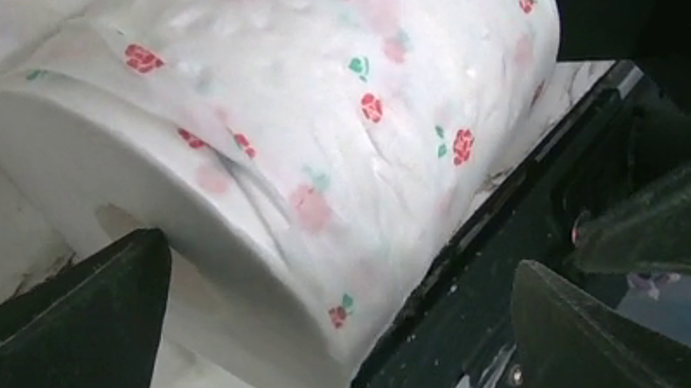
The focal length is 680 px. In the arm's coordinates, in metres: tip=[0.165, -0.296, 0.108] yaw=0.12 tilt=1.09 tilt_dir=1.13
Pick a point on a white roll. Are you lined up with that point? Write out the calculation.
White roll: at (298, 97)
Going straight down, the gripper lands at: (337, 279)
Gap right in the picture: about -0.020 m
Gap up in the picture: about 0.037 m
Picture right, in the arm's axes = (cos(yaw), sin(yaw)) = (cos(0.12), sin(0.12)) = (0.993, 0.120)
Picture up, in the arm's axes = (-sin(yaw), cos(yaw)) = (-0.120, 0.993)
Move = gap right * picture right + gap up * picture up = -0.020 * (0.993, 0.120) + 0.037 * (-0.120, 0.993) = (-0.024, 0.034) m
New position = tip + move = (0.165, -0.296) + (-0.024, 0.034) = (0.141, -0.262) m
Distance to move = sqrt((-0.024)^2 + 0.034^2) = 0.042 m
Lined up (within 0.02 m)? 0.042 >= 0.02, so no
